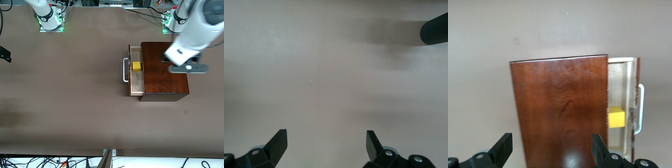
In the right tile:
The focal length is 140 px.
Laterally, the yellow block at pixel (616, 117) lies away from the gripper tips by one hundred seventy-seven millimetres to the right.
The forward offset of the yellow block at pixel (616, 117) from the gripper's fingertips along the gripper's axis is two hundred forty-two millimetres.
